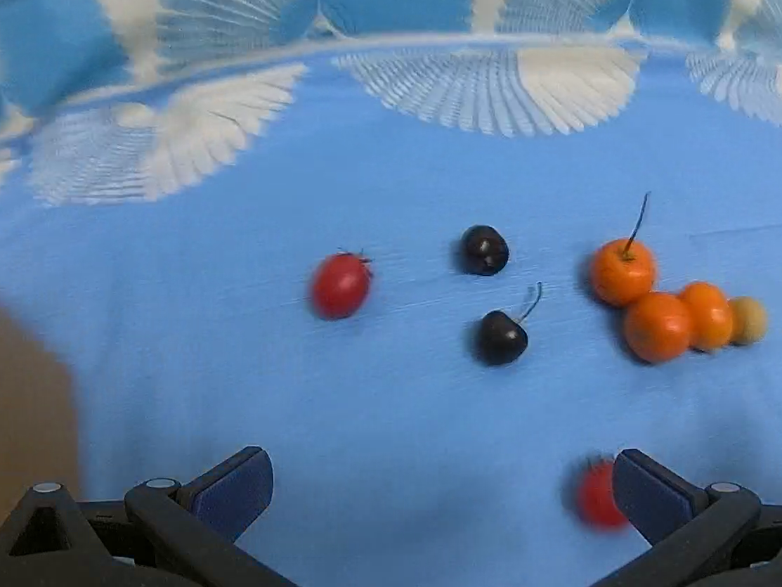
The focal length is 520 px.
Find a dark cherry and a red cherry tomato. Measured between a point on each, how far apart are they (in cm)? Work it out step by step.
Dark cherry: pixel (485, 252), depth ≈ 27.5 cm
Red cherry tomato: pixel (341, 284), depth ≈ 25.9 cm
Difference in the image plane ≈ 7.6 cm
Depth difference = 27.5 - 25.9 = 1.6 cm
Distance = √(difference in the image plane² + depth difference²) = √(7.6² + 1.6²) = 7.8 cm
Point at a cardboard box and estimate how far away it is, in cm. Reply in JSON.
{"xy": [12, 389], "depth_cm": 20.5}
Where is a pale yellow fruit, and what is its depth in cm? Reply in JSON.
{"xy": [750, 318], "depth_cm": 26.2}
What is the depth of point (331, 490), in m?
0.223
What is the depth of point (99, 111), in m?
0.342
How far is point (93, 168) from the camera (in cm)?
31.9
